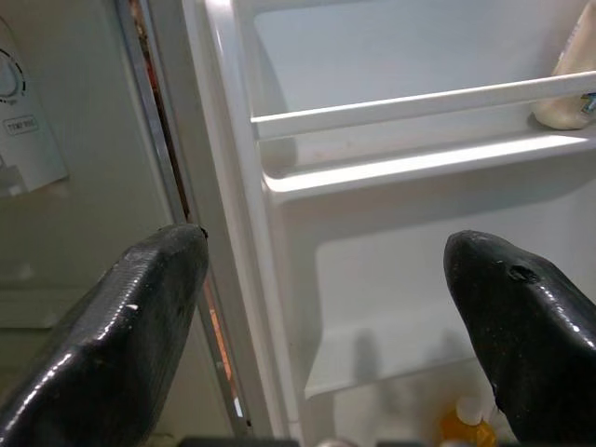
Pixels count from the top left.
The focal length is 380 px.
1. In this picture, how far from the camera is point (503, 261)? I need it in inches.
~3.0 in
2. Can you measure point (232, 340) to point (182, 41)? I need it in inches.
~11.0 in
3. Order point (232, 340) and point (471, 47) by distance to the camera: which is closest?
point (471, 47)
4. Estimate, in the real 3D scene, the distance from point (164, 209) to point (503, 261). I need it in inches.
~11.8 in
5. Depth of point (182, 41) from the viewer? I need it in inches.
~10.4 in
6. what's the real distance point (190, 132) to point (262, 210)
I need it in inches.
~3.8 in
